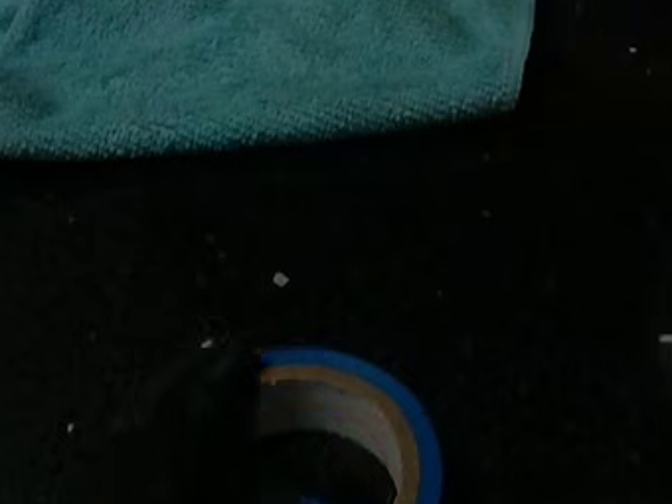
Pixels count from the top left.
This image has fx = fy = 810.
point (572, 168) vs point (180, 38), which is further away Point (180, 38) lies farther out.
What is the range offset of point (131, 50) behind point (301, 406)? That's about 0.093 m.
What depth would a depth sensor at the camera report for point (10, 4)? Somewhere near 0.266 m.
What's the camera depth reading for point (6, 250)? Approximately 0.211 m.
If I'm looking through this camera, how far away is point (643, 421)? 0.157 m or so.
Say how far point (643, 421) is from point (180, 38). Best guess: 0.176 m.
